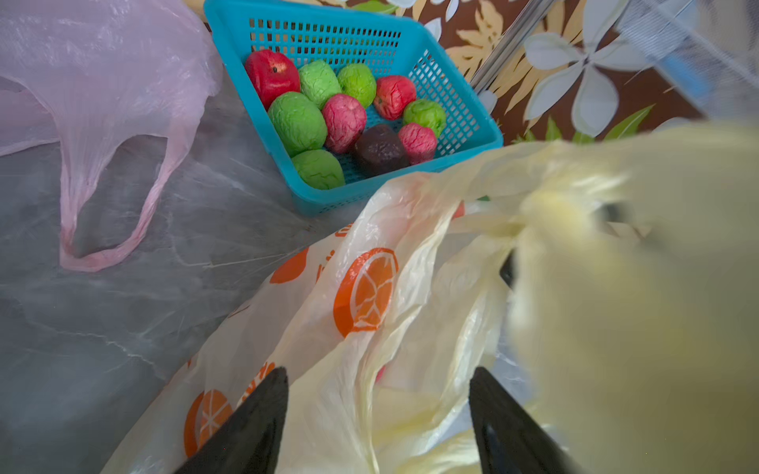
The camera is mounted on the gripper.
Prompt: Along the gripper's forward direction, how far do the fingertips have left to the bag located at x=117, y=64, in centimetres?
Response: 21

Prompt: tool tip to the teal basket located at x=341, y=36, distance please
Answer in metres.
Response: 0.45

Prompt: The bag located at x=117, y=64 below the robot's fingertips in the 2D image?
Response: no

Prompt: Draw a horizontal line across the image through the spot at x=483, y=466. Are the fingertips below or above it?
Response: above

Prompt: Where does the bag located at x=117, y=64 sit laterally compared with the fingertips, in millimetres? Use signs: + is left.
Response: 228

